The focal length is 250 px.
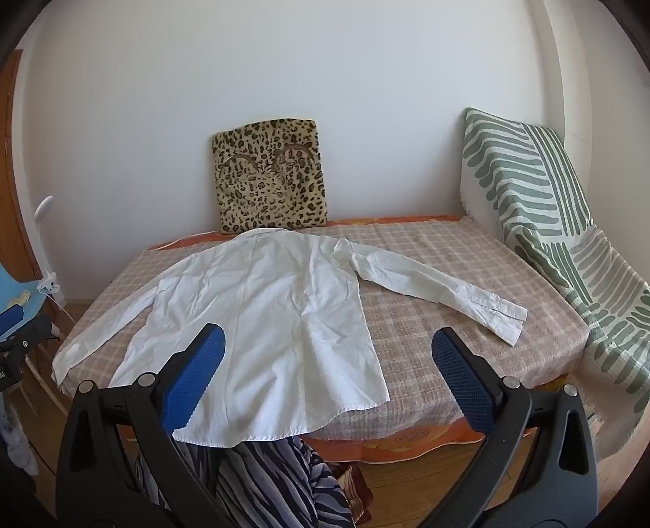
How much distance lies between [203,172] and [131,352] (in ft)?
2.201

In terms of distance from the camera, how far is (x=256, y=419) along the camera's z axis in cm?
24.5

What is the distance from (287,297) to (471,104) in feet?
3.068

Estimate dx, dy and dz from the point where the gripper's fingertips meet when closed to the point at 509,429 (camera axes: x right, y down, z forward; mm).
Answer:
(48, 9, -88)

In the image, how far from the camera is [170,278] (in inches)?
20.25

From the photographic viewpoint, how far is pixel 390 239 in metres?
0.663

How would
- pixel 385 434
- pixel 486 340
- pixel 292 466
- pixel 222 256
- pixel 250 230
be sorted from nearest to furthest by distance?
pixel 292 466, pixel 385 434, pixel 486 340, pixel 222 256, pixel 250 230

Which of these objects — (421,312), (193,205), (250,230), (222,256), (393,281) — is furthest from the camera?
(193,205)

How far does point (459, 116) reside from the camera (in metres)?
0.730

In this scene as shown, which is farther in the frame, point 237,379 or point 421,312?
point 421,312

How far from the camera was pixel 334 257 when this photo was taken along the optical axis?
1.831 feet

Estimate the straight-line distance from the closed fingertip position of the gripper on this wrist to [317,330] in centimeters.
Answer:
25.9

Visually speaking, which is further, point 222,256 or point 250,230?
point 250,230

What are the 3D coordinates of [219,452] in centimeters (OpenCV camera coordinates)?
(-13.3, 24.3, 22.0)

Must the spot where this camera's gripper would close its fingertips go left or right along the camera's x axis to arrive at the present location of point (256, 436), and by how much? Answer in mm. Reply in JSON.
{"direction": "left", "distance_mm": 81}

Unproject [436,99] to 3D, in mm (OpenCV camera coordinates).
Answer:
(393, -561, 704)

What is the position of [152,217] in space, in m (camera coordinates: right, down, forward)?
(-0.716, -0.163, 0.852)

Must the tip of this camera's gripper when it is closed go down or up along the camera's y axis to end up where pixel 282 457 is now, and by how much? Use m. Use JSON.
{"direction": "down", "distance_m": 0.196}

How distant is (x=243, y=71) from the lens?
25.10 inches

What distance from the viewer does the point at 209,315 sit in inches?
16.76

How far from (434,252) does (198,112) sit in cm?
87.4

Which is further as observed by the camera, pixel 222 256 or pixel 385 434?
pixel 222 256

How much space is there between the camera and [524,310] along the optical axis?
0.360 meters

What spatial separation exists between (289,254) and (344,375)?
360 mm

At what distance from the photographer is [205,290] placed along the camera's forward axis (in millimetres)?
495

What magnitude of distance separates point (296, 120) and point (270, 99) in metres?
0.124

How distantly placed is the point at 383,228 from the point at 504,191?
1.390 feet
